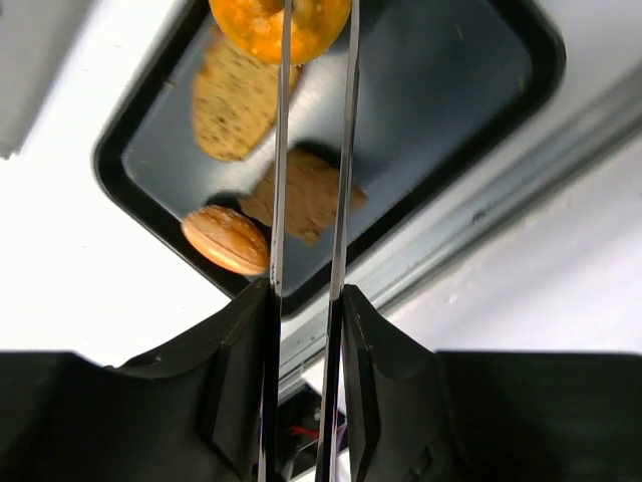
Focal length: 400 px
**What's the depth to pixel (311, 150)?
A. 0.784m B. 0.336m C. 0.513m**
B

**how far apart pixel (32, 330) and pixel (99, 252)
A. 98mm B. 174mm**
B

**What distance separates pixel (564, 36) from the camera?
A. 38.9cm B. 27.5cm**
B

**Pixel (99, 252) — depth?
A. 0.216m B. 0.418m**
B

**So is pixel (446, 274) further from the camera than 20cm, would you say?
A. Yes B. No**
A

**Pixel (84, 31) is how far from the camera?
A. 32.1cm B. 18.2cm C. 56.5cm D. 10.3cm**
A

